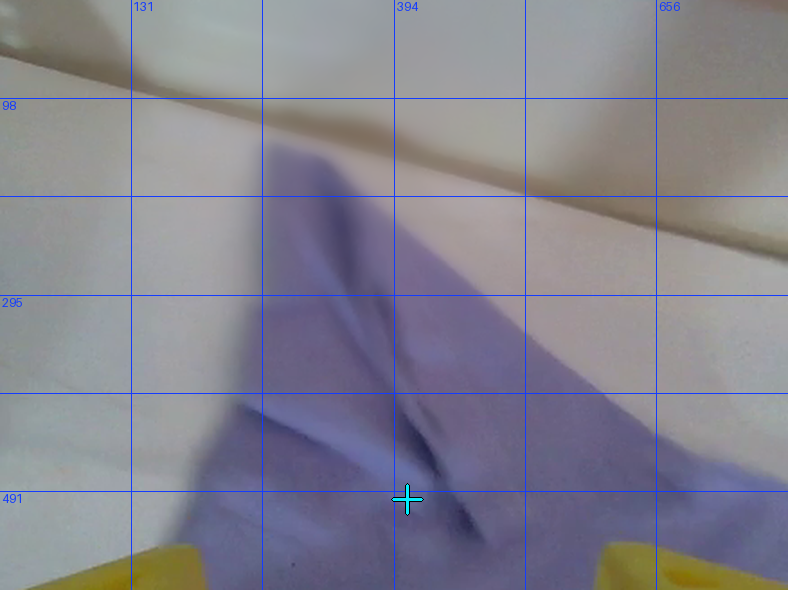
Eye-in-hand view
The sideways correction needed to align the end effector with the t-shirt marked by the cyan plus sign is 4 mm right.
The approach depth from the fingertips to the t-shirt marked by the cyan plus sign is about 135 mm.
